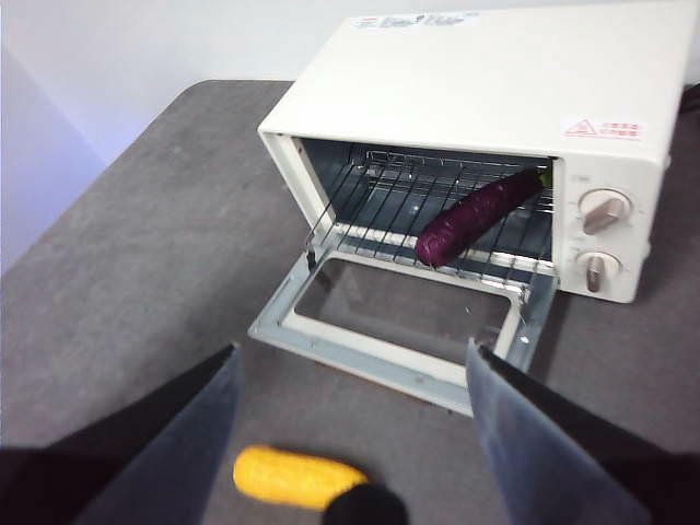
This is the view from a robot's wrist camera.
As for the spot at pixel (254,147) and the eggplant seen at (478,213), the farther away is the spot at pixel (254,147).
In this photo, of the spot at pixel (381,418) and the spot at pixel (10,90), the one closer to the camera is the spot at pixel (381,418).
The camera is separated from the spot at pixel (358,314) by fifty-seven centimetres.
